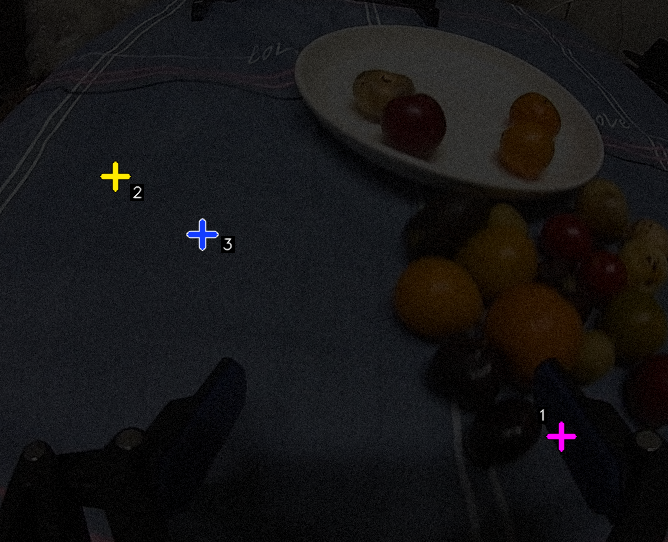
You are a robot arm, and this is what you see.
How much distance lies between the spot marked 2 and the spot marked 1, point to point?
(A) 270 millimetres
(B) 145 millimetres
A

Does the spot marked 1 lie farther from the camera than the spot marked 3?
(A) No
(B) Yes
A

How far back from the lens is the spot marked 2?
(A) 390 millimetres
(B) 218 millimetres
B

